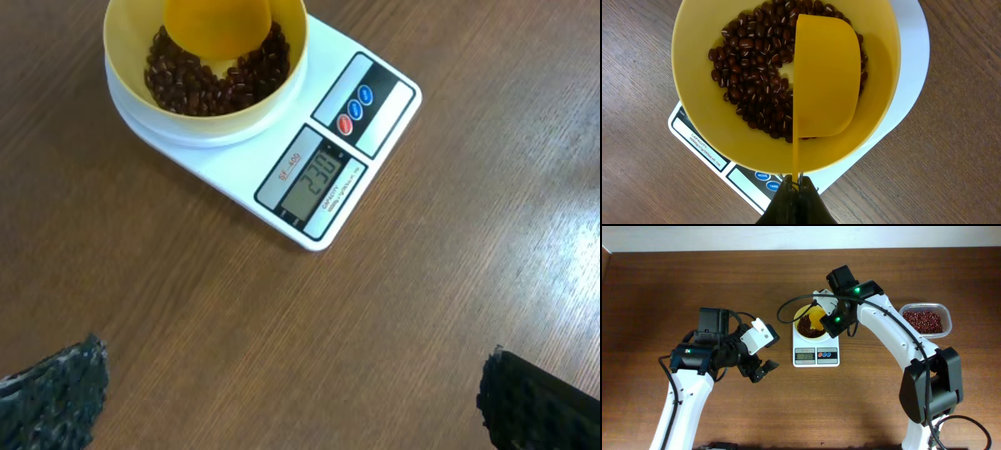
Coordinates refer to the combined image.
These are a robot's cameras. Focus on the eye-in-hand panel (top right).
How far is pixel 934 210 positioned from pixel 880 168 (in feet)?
0.210

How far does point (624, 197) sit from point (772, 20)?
0.271 m

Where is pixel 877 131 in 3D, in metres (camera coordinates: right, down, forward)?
(0.057, 0.015, 0.149)

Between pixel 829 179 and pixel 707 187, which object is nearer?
pixel 829 179

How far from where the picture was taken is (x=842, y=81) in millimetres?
103

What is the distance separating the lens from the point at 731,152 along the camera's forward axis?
119mm

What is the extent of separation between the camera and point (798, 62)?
0.329 feet

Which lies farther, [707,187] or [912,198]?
[707,187]

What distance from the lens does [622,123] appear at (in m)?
0.222

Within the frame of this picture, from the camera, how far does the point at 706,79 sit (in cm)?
13.7

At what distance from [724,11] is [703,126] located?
0.076m

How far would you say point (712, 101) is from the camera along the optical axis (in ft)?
0.448

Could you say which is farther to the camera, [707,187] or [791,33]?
[707,187]

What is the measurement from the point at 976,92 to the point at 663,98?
293 millimetres

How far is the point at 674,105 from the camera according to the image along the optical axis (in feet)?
0.687

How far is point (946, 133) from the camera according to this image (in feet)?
0.578

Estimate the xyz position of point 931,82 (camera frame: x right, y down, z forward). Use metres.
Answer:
(0.113, -0.026, 0.171)
